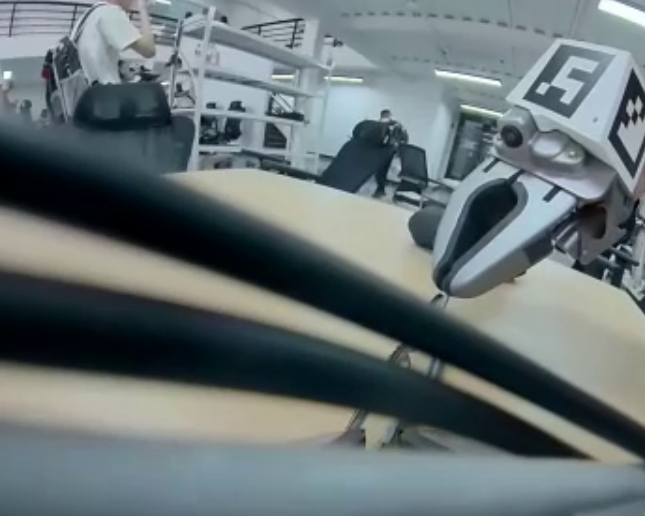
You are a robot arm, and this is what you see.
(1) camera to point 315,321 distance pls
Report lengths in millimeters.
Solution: about 204 mm
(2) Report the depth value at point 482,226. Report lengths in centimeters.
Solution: about 19.7 cm
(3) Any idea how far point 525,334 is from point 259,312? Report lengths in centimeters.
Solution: about 23.8 cm
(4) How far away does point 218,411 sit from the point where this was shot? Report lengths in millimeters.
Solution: about 127 mm
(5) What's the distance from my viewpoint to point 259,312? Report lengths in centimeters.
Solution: about 21.0 cm
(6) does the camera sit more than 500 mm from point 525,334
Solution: nope
